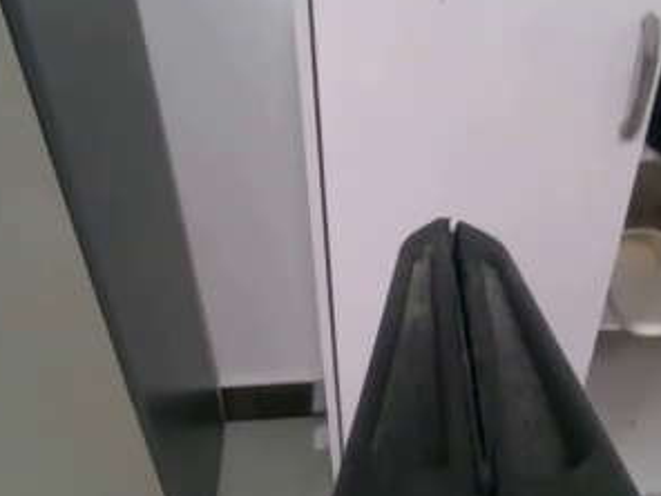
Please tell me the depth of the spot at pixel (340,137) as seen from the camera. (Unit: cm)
45.9
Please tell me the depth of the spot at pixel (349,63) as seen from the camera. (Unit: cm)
43.0
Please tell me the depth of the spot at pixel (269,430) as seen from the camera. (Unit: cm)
93.2
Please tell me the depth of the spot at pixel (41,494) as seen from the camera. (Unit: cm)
67.3
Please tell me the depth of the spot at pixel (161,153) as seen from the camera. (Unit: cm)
71.7
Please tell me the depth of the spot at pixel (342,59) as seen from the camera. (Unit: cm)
42.8
